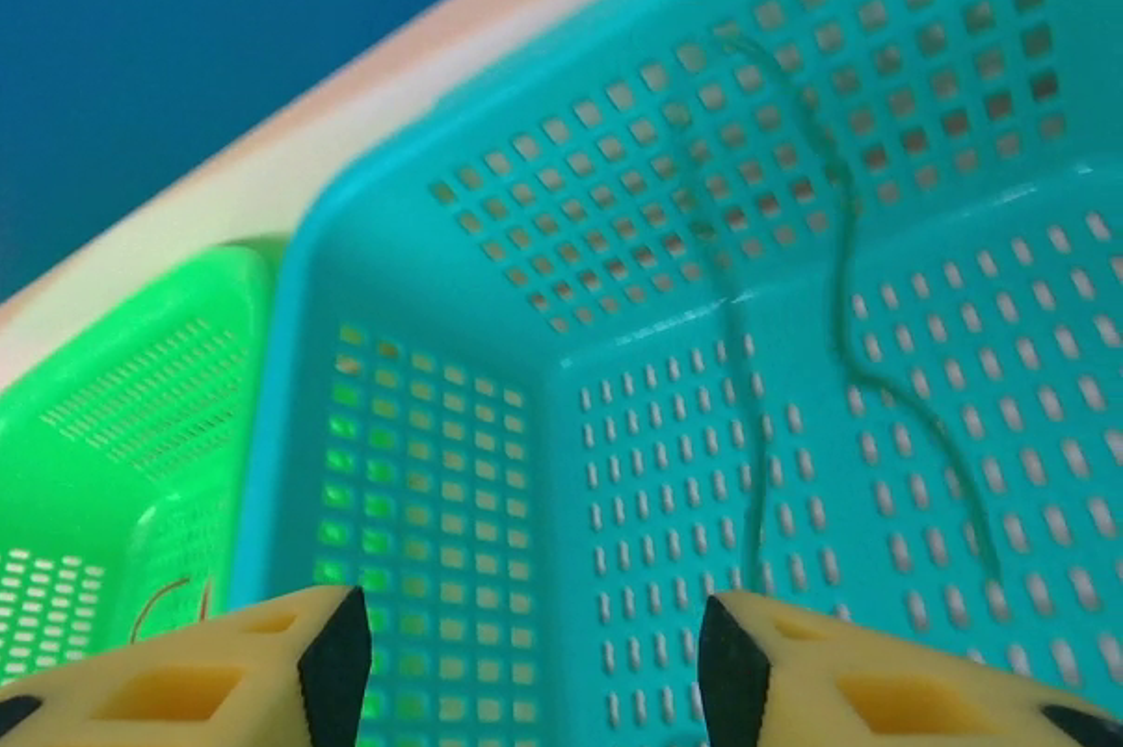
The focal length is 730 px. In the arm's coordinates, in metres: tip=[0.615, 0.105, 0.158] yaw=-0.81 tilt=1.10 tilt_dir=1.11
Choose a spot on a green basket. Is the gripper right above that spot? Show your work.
Green basket: at (88, 497)
Where the gripper would land: (815, 706)
Offset right in the picture ≈ -0.348 m
Offset up in the picture ≈ 0.115 m
Picture right, in the arm's axes = (cos(yaw), sin(yaw)) = (cos(-0.81), sin(-0.81)) = (0.689, -0.724)
Picture up, in the arm's axes = (-sin(yaw), cos(yaw)) = (0.724, 0.689)
Move = offset right · picture right + offset up · picture up = -0.348 · (0.689, -0.724) + 0.115 · (0.724, 0.689) = (-0.157, 0.331) m
Goal = tip + move = (0.615, 0.105) + (-0.157, 0.331) = (0.458, 0.436) m
Distance to move = √((-0.157)² + 0.331²) = 0.366 m
Lined up (within 0.02 m)? 0.366 ≥ 0.02, so no
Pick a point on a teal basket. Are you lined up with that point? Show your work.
Teal basket: at (558, 324)
Where the gripper would land: (815, 706)
Offset right in the picture ≈ -0.062 m
Offset up in the picture ≈ 0.128 m
Picture right, in the arm's axes = (cos(yaw), sin(yaw)) = (cos(-0.81), sin(-0.81)) = (0.689, -0.724)
Picture up, in the arm's axes = (-sin(yaw), cos(yaw)) = (0.724, 0.689)
Move = offset right · picture right + offset up · picture up = -0.062 · (0.689, -0.724) + 0.128 · (0.724, 0.689) = (0.050, 0.133) m
Goal = tip + move = (0.615, 0.105) + (0.050, 0.133) = (0.665, 0.238) m
Distance to move = √(0.050² + 0.133²) = 0.142 m
Lined up (within 0.02 m)? 0.142 ≥ 0.02, so no
